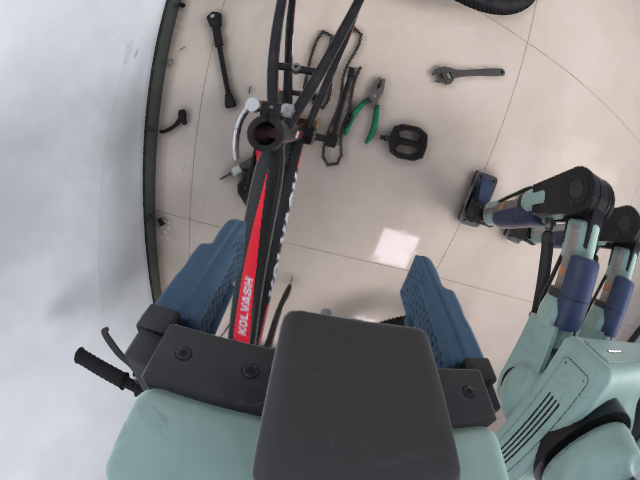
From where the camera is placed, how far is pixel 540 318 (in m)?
0.36

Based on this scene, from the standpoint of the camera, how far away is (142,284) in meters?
0.83

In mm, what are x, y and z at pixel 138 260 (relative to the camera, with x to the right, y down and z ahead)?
(-581, 66, 777)

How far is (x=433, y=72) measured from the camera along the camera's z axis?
22.25 inches

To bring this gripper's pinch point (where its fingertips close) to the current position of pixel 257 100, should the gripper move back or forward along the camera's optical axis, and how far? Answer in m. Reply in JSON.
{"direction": "forward", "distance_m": 0.122}

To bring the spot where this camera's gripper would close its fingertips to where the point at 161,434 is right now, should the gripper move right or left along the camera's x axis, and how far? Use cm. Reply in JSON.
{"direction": "left", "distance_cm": 3.7}

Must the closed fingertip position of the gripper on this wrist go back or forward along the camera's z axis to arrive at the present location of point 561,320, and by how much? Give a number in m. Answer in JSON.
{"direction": "forward", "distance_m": 0.160}

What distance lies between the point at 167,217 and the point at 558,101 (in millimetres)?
1262

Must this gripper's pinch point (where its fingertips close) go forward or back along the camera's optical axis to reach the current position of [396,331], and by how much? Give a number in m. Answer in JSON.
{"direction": "back", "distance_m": 0.104}

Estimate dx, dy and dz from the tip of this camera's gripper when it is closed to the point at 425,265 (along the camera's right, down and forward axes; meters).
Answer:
(0.052, 0.003, -0.013)

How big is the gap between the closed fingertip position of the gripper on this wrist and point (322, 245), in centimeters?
67.3

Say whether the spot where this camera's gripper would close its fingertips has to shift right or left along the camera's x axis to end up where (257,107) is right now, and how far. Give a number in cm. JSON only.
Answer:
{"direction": "left", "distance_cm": 7.3}

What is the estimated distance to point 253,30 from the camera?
549mm

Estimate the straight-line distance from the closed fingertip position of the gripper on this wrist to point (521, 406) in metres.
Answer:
0.39

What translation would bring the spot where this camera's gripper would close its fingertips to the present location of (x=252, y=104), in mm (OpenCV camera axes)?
(-79, -160, 124)

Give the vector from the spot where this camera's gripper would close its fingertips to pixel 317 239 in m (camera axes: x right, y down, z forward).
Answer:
(-0.012, -0.012, 0.664)

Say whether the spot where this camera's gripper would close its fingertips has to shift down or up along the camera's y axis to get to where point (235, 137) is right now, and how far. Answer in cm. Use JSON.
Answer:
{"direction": "up", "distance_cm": 12.7}

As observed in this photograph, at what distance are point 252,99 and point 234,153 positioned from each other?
0.214ft

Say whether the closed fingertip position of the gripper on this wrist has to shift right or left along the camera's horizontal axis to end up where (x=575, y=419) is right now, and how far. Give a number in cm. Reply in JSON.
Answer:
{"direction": "right", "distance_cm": 30.1}
